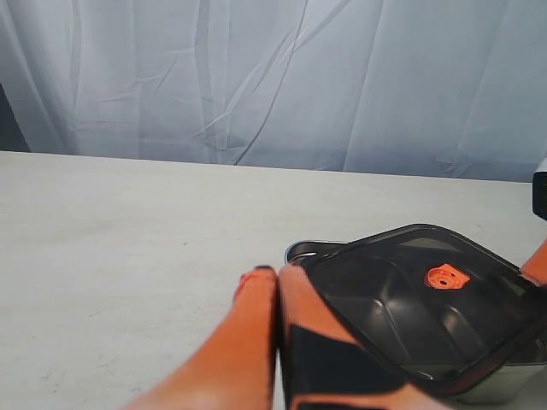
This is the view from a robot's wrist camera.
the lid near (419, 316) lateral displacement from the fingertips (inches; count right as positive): 5.3
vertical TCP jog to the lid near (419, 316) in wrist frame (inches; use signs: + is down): 7.2
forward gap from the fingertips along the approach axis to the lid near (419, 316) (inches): 9.0
